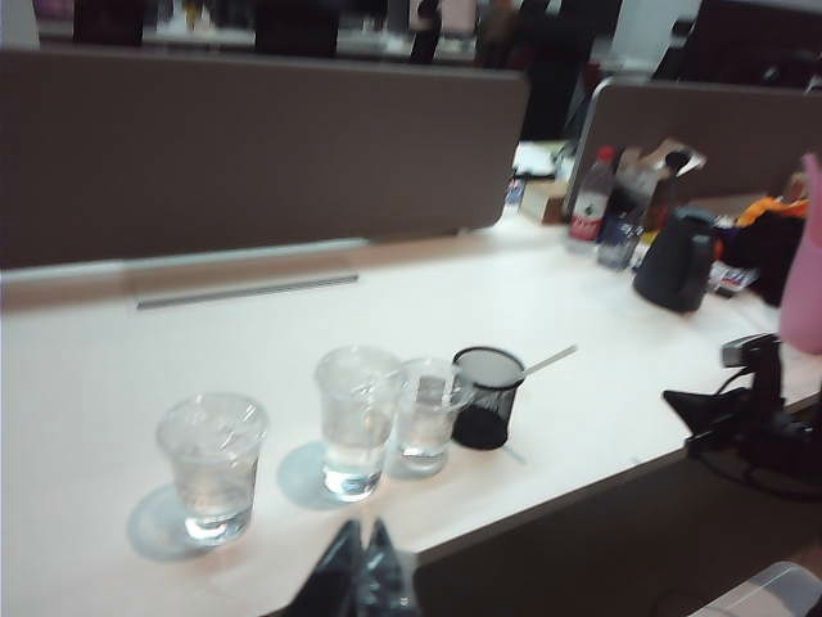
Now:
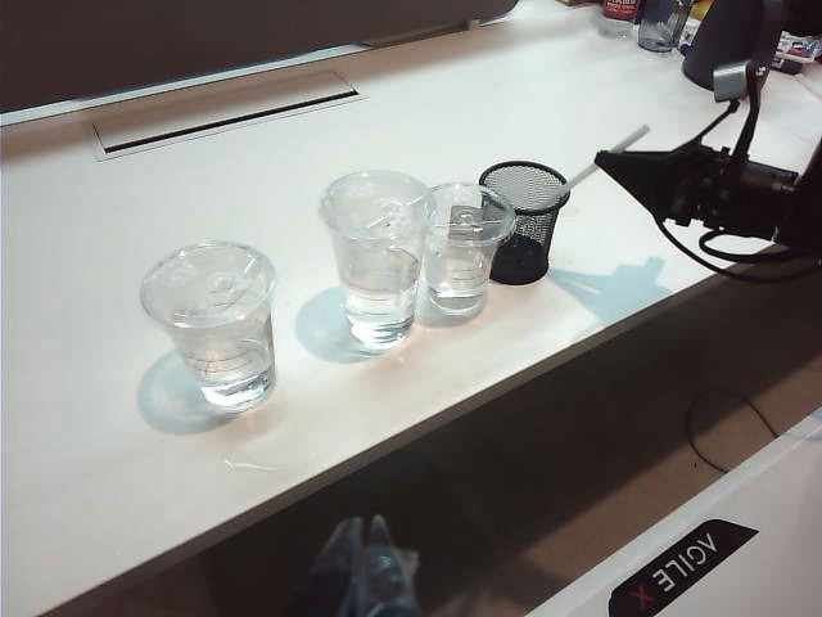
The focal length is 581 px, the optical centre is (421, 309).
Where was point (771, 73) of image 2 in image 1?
[707, 296]
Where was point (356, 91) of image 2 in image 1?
[358, 278]
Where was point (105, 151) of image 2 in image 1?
[139, 306]
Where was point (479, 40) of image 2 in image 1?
[466, 245]
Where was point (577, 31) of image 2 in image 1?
[547, 245]
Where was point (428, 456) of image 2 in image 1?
out of view
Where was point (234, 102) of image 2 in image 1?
[253, 276]
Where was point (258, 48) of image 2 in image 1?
[281, 236]
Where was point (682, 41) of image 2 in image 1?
[634, 262]
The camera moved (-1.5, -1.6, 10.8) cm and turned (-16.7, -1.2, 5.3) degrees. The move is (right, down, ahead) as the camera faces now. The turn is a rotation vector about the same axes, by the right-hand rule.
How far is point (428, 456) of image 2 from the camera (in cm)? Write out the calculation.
Match in image 1: out of view, so can't triangulate
Depth by eye ≈ 129.4 cm
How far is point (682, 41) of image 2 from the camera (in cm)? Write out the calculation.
Match in image 1: (634, 262)
Lens distortion: small
Without the rotation = (634, 262) rotated by (16.7, 1.2, -5.3) degrees = (651, 59)
Disparity in x = 651 - 682 = -31 px
Pixels from centre = 651 - 421 = 230 px
Depth = (focal length * move right - pixels from centre * move ahead) / disparity = (581 * (-1.5) - 230 * 10.8) / (-31) = (-871.5 - 2484) / (-31) = -3355.5 / (-31) = 108.2 cm
